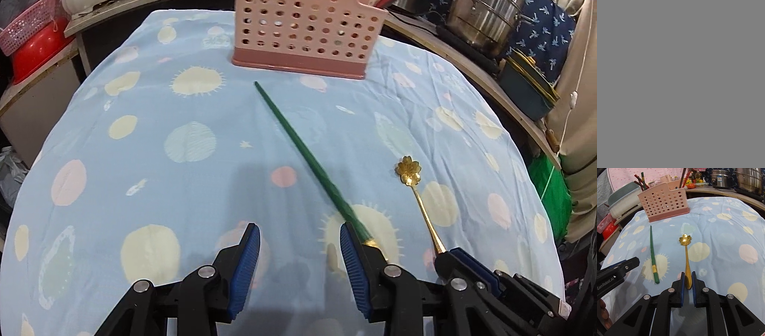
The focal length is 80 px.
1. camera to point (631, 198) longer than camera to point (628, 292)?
Yep
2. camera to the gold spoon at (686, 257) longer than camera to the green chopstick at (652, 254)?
Nope
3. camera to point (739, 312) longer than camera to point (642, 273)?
Nope
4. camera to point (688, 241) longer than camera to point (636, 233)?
Nope
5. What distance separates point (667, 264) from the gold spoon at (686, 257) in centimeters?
4.0
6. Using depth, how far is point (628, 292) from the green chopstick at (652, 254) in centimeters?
10.5
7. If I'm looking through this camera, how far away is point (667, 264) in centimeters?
15.4
